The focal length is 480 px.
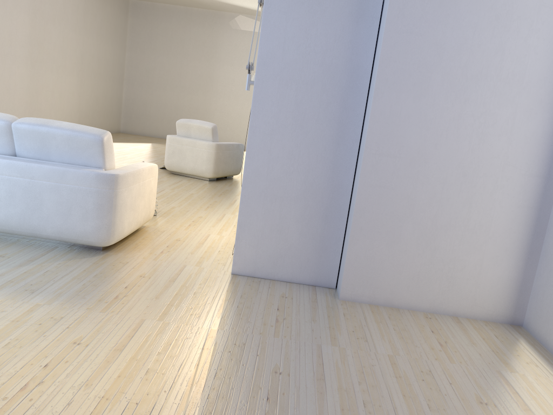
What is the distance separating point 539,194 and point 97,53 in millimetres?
10918

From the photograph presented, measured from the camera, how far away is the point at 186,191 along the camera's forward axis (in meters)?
6.07

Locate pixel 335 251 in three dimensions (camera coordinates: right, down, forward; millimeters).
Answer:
(395, 294, 3198)

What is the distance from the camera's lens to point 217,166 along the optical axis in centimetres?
704

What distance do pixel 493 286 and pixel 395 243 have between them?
0.68 meters

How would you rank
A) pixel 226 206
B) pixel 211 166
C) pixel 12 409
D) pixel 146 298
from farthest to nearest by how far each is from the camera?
pixel 211 166
pixel 226 206
pixel 146 298
pixel 12 409

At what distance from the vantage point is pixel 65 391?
5.81 ft

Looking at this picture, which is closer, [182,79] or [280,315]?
[280,315]

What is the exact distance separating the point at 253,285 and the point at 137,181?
1207 millimetres

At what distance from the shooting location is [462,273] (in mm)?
2987

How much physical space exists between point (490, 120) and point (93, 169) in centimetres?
255

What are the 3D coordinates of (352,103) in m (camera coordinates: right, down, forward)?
(0.48, -0.65, 3.02)

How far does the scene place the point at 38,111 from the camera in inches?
360

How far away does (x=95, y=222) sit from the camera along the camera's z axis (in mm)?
3236

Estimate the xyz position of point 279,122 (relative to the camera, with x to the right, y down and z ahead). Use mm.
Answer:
(19, -540, 3060)

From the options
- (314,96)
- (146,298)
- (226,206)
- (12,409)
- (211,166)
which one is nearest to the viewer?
(12,409)

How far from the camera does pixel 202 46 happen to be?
42.8 ft

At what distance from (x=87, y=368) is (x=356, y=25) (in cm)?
238

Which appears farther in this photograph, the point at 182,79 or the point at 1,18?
the point at 182,79

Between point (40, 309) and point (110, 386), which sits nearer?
point (110, 386)

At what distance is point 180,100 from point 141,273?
36.0 ft

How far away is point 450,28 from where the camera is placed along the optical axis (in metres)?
2.73

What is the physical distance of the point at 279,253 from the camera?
3.22 m
